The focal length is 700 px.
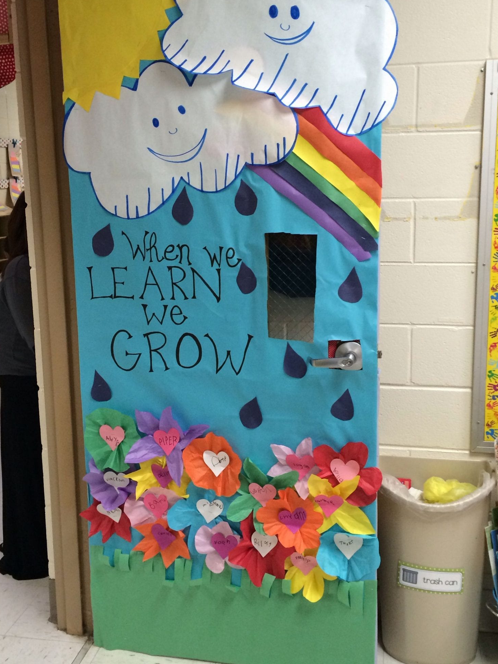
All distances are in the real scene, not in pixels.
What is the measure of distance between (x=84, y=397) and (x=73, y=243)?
46 cm

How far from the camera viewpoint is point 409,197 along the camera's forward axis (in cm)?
205

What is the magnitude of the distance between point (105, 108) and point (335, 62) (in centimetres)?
64

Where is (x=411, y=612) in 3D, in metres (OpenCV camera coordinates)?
(0.48, 0.83, 2.09)

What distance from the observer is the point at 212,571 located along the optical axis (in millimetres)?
2062

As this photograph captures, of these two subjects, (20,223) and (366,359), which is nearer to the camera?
(366,359)

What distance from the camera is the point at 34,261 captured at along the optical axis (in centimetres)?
214

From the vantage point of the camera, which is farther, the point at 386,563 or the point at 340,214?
the point at 386,563

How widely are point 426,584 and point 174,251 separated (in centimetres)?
120

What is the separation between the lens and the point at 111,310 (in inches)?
79.5

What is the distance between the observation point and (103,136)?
191 centimetres

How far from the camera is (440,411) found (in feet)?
7.13

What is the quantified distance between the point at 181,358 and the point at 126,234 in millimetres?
383

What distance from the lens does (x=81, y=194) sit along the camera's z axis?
1.97 meters

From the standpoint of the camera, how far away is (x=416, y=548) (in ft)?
6.71

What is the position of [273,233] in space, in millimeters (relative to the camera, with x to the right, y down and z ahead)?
(67, -267, 1875)

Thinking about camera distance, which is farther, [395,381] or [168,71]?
[395,381]

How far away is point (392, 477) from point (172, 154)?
3.86 feet

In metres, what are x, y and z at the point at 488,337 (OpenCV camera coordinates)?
(0.71, 0.02, 2.08)

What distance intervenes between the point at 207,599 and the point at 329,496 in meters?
0.51

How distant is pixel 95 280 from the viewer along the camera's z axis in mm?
2015
